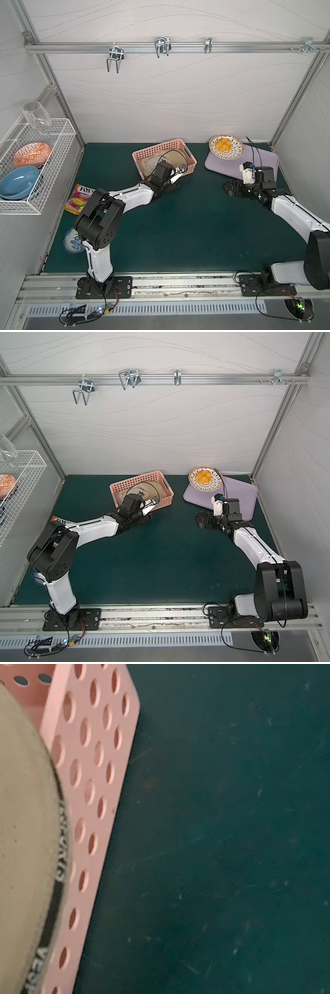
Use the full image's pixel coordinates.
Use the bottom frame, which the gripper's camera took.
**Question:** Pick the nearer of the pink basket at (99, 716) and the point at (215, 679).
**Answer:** pink basket at (99, 716)

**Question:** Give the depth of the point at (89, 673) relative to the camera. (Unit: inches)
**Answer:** 6.0

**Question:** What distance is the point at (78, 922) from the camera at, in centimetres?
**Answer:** 17.1

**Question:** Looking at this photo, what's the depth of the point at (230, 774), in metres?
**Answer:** 0.196

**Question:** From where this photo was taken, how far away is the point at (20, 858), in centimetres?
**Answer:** 10.8

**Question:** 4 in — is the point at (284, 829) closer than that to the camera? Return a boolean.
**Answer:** False

